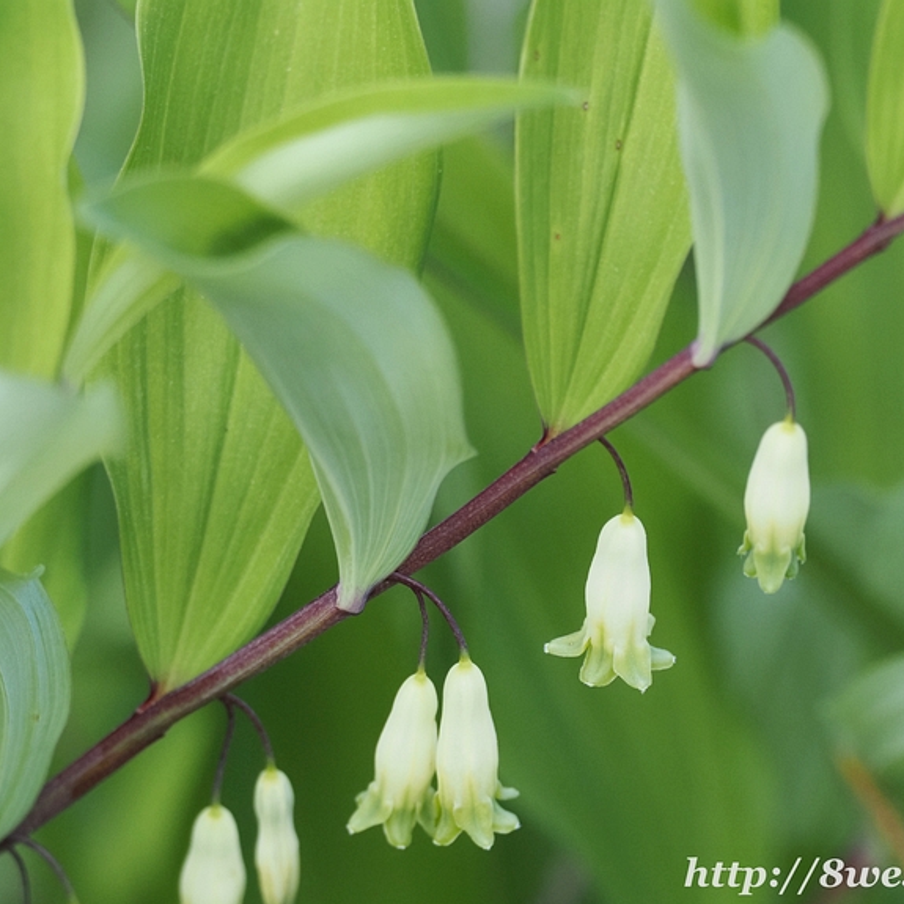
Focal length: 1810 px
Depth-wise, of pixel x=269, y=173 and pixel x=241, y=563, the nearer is pixel x=269, y=173.
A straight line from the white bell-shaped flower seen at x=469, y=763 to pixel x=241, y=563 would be 4 centimetres long.
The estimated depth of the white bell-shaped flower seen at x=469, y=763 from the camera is 20 centimetres.
